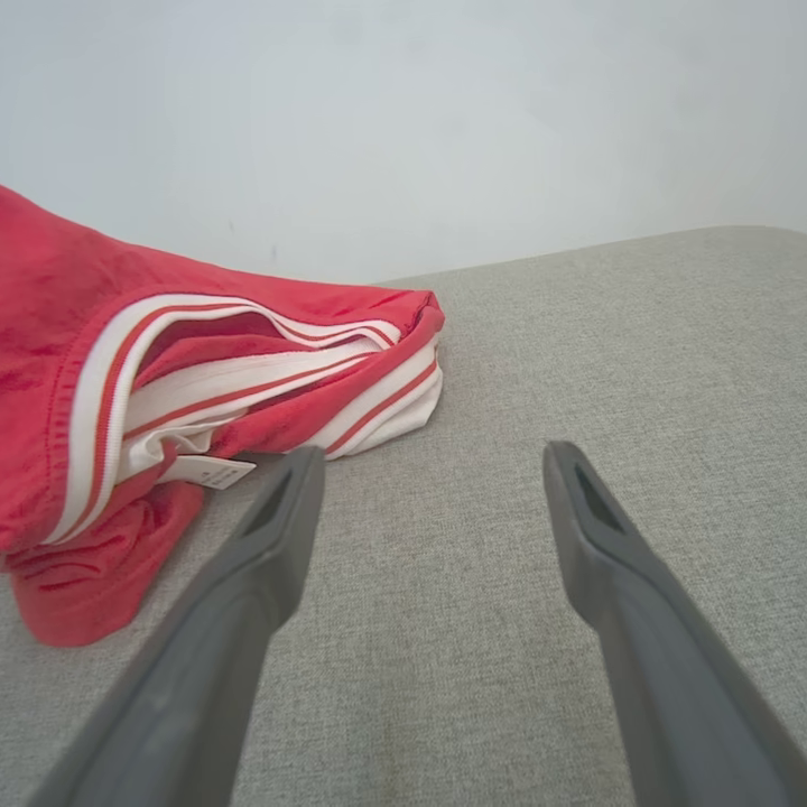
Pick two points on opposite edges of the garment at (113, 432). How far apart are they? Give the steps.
True size ≈ 15.9 cm
Endpoints: (59, 645), (159, 252)
Apparent size = √((159 − 59)² + (645 − 252)²) = 406 px
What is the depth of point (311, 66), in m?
0.523
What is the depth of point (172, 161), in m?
0.555
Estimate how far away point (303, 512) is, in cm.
9.7
